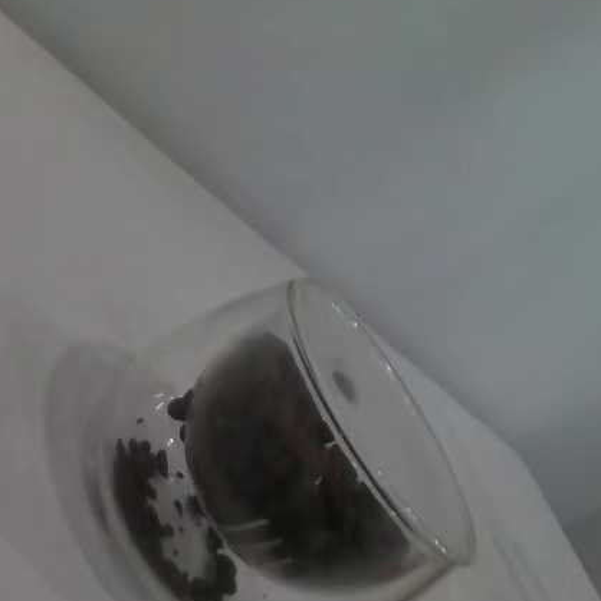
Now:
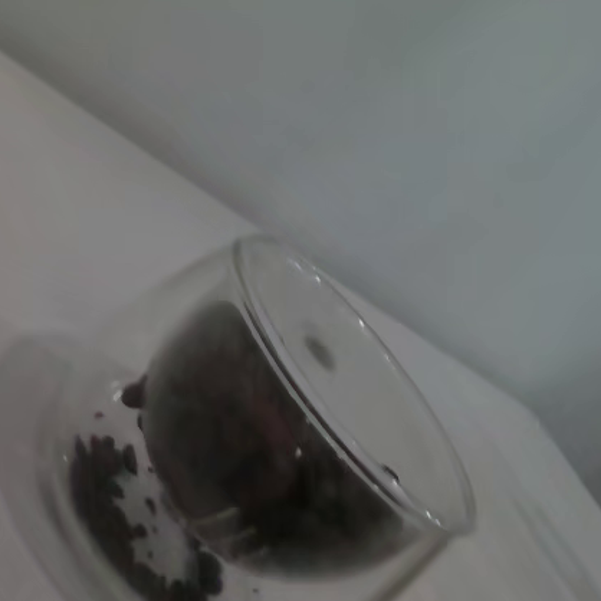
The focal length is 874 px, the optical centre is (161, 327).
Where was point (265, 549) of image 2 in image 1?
[288, 560]
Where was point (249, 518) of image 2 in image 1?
[278, 530]
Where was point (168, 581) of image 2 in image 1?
[190, 578]
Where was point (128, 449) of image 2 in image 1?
[161, 454]
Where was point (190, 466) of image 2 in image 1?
[227, 478]
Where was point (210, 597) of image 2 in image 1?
[225, 596]
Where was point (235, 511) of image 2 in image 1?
[264, 522]
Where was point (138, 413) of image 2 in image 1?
[182, 425]
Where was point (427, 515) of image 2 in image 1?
[435, 543]
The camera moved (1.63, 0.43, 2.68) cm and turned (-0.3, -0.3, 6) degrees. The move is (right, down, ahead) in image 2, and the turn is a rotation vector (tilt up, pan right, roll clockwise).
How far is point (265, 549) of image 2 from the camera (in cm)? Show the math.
Match in image 1: (288, 560)
Lens distortion: small
Corrected for the turn = (288, 560) rotated by (0.3, 0.3, -6) degrees = (316, 541)
Parallax in x = 316 - 265 = 51 px
Pixels from centre = 316 - 161 = 155 px
Depth = (focal length * move right - pixels from centre * move ahead) / parallax = (874 * 1.63 - 155 * 2.68) / 51 = (1424.62 - 415.4) / 51 = 1009.22 / 51 = 19.8 cm
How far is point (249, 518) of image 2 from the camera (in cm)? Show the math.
Match in image 1: (278, 530)
Lens distortion: small
Corrected for the turn = (278, 530) rotated by (0.3, 0.3, -6) degrees = (303, 512)
Parallax in x = 303 - 249 = 54 px
Pixels from centre = 303 - 161 = 142 px
Depth = (focal length * move right - pixels from centre * move ahead) / parallax = (874 * 1.63 - 142 * 2.68) / 54 = (1424.62 - 380.56) / 54 = 1044.06 / 54 = 19.3 cm
